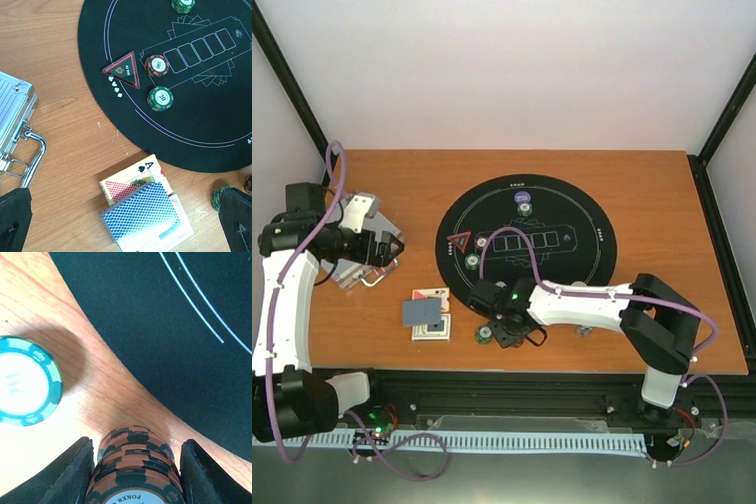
Looking through the camera, the mat at (x=178, y=330) is about 105 mm away.
Pixel (x=17, y=318) sits 106 mm from the camera.
The scene depth at pixel (x=7, y=352) is 89 mm.
Along the camera's viewing axis, the table at (x=120, y=399) is 115 mm out.
